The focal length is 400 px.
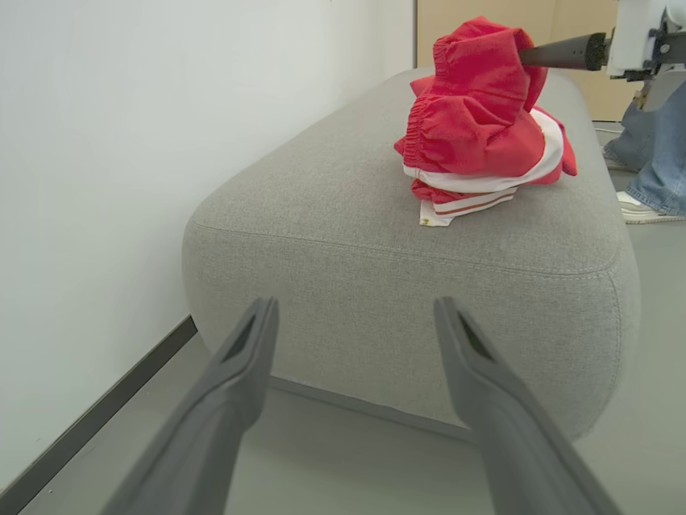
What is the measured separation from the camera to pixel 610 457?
1.794 feet

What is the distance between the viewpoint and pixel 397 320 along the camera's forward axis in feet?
1.454

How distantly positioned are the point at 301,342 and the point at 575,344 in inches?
12.99

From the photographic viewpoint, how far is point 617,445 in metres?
0.558

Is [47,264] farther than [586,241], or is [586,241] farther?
[47,264]

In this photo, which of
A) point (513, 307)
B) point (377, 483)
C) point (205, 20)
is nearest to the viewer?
point (513, 307)

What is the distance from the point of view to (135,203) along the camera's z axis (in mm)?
718

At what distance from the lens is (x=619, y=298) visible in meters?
0.373

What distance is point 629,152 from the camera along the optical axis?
130.5 cm

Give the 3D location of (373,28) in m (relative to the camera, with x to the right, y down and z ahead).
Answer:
(0.115, -0.847, 1.478)

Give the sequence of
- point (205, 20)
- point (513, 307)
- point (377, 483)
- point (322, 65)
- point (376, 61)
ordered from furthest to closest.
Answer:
point (376, 61), point (322, 65), point (205, 20), point (377, 483), point (513, 307)

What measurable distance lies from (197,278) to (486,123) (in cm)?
43.1

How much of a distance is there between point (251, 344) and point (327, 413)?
25.19 inches

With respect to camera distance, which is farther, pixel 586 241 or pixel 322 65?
pixel 322 65

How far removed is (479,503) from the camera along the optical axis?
1.703 ft

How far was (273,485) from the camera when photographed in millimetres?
579

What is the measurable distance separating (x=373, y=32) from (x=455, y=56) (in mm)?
1292

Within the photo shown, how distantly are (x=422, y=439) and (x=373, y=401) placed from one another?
0.152 m

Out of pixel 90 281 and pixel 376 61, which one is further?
pixel 376 61

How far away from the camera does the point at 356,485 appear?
1.849 feet

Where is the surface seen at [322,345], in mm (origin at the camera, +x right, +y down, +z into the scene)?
(-27, 115, 511)

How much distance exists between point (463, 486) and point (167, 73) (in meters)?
0.854

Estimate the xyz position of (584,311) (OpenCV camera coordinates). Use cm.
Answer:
(23.9, 5.3, 36.9)
